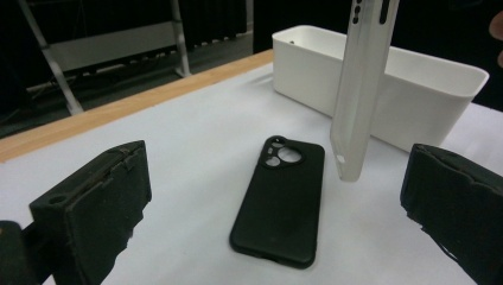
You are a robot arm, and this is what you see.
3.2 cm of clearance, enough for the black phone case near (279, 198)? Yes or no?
no
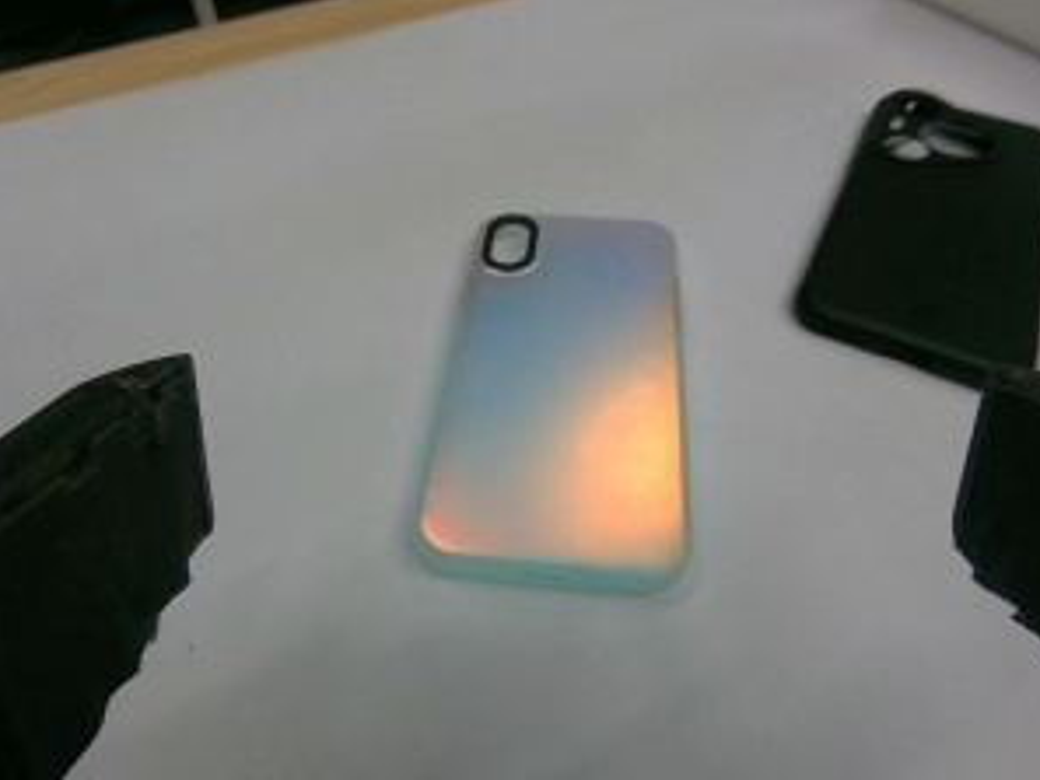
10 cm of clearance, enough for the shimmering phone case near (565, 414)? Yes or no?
yes
